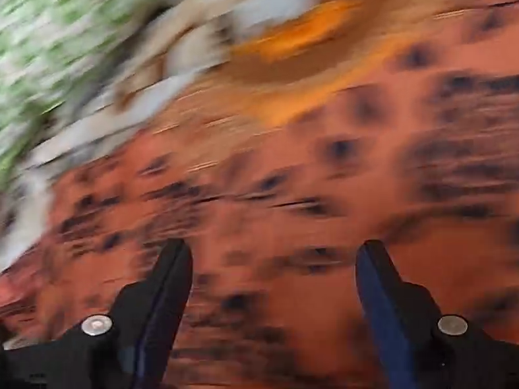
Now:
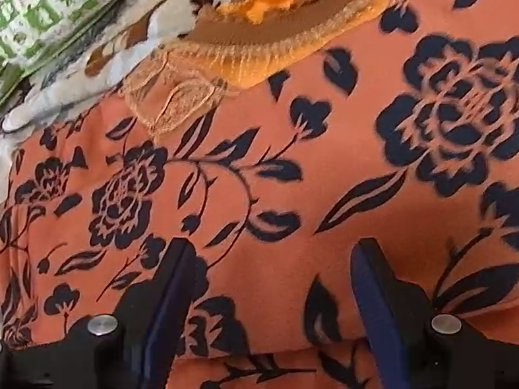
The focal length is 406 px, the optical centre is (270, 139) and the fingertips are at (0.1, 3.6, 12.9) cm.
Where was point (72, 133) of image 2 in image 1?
[108, 170]
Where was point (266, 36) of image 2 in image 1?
[294, 72]
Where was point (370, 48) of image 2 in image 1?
[395, 83]
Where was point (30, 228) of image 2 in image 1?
[73, 265]
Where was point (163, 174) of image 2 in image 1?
[204, 211]
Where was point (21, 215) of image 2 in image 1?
[62, 252]
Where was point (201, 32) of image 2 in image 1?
[229, 67]
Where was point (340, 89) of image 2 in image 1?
[368, 126]
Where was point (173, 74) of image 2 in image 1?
[206, 112]
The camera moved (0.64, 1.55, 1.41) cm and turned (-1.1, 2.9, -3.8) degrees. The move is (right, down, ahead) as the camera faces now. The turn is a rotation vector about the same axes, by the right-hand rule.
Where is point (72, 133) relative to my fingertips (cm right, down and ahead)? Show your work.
Same point in image 1: (108, 170)
Lens distortion: too large to triangulate
Estimated depth: about 32.7 cm
Right of the camera: about -17.4 cm
Down from the camera: about -0.6 cm
From the fingertips = (right, down, depth) - fingertips = (-17.4, -0.6, 32.7) - (0.1, 3.6, 12.9) = (-17.5, -4.2, 19.8) cm
Between the fingers? no
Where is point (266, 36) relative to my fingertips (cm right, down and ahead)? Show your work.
Same point in image 1: (294, 72)
Lens distortion: small
Corrected for the turn = (294, 72) rotated by (1.1, -2.9, 3.8) degrees = (278, 65)
Shift in y = 65 - 36 = 29 px
Pixels from centre = 65 - 139 = -74 px
Depth = (focal length * move down - pixels from centre * move ahead) / shift = (406 * 1.55 - (-74) * 1.41) / 29 = (629.3 - (-104.34)) / 29 = 733.64 / 29 = 25.3 cm
Right of the camera: about -0.3 cm
Down from the camera: about -6.6 cm
From the fingertips = (right, down, depth) - fingertips = (-0.3, -6.6, 25.3) - (0.1, 3.6, 12.9) = (-0.4, -10.2, 12.4) cm
Between the fingers? no
